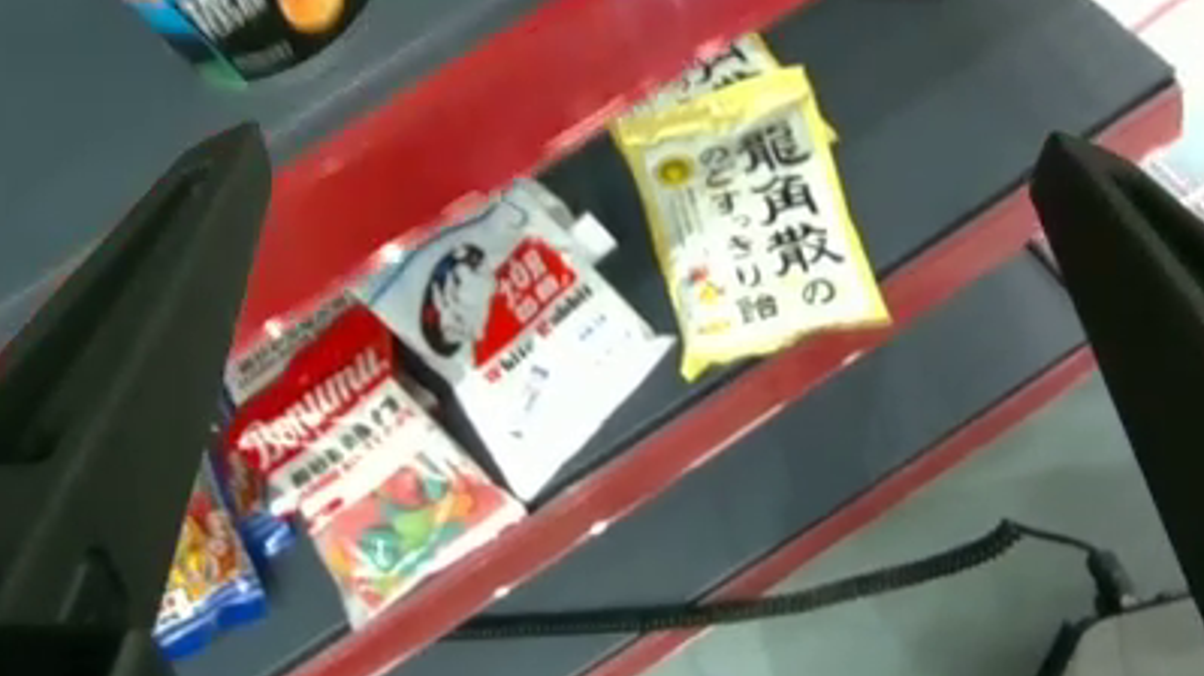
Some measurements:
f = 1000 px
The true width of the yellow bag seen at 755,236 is 12.4 cm.
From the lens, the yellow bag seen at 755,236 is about 63.6 cm away.
